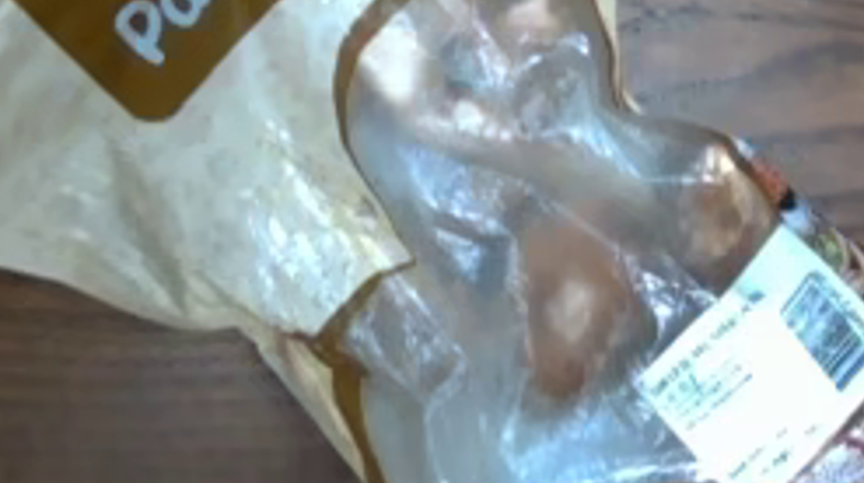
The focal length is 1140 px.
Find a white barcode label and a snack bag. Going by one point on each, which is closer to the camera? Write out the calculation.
White barcode label: pixel (788, 355), depth ≈ 23.2 cm
Snack bag: pixel (236, 96), depth ≈ 19.8 cm
Depths: 19.8 < 23.2
Closer: snack bag
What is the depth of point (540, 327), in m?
0.23
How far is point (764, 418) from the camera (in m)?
0.23
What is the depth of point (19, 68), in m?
0.21
